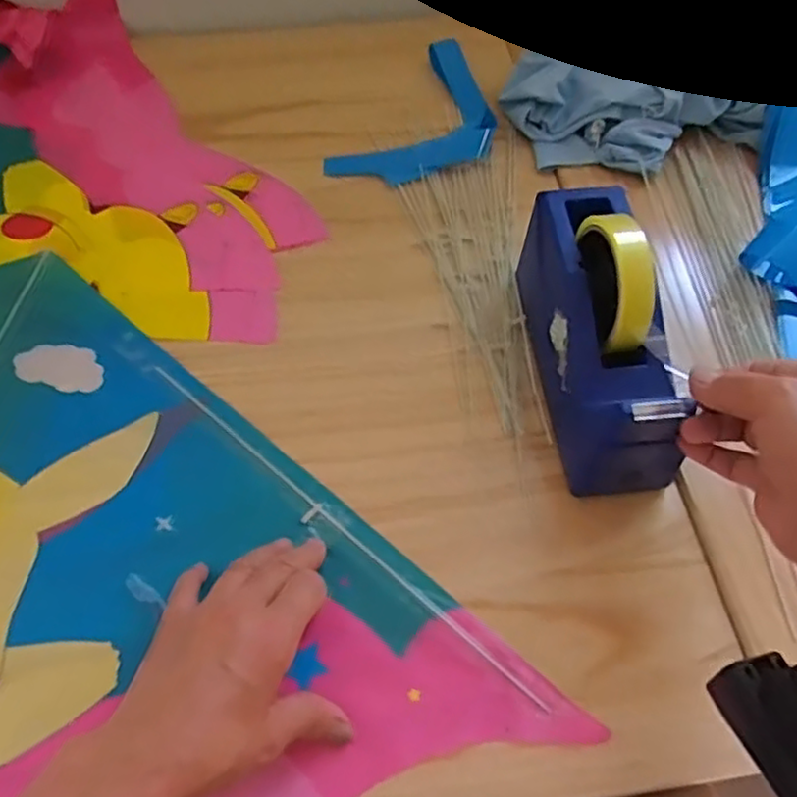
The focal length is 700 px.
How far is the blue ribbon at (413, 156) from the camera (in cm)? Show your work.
Endpoints: (453, 39), (326, 176)
Actual size ≈ 18.0 cm
Apparent size = √((453 - 326)² + (176 - 39)²) = 187 px
Depth = focal length × actual size / apparent size = 700 × 18.0 / 187 = 67.4 cm
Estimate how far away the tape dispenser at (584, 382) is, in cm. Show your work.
Endpoints: (562, 189), (642, 492)
Actual size ≈ 21.2 cm
Apparent size = √((642 - 562)² + (492 - 189)²) = 313 px
Depth = focal length × actual size / apparent size = 700 × 21.2 / 313 = 47.4 cm
